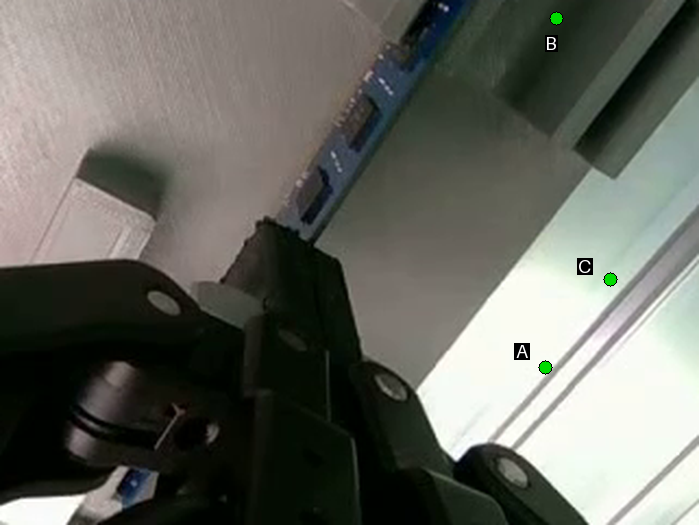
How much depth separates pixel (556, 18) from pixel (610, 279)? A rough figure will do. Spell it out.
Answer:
thirty-three millimetres
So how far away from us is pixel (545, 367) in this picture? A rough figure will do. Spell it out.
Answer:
two hundred eleven millimetres
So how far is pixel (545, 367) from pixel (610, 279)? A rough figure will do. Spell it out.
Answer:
twenty-five millimetres
